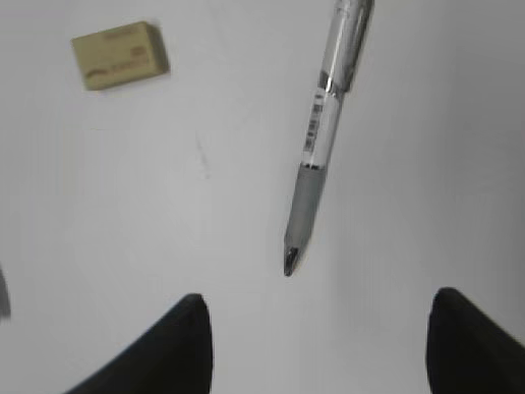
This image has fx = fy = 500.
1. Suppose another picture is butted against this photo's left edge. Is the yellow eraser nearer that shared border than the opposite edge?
yes
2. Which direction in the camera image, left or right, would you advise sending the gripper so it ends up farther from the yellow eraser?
right
